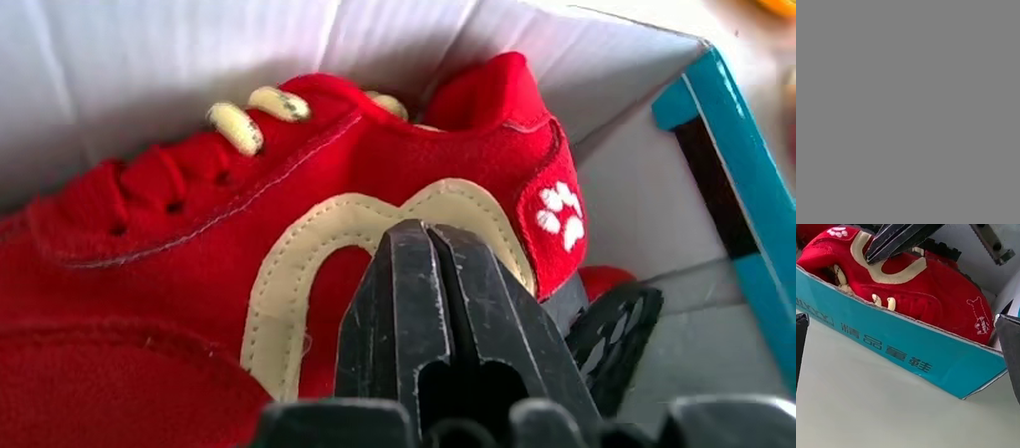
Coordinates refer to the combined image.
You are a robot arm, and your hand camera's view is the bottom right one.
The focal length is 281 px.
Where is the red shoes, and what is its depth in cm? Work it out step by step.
Position in the image: (936, 291)
Edge pixels: (807, 243), (990, 311)
Apparent size = sqrt((990 - 807)^2 + (311 - 243)^2) = 195 px
True size: about 15.7 cm
Distance = focal length * true size / apparent size = 281 * 15.7 / 195 = 22.6 cm
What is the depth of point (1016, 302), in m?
0.197
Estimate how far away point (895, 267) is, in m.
0.218
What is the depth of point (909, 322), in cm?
16.5
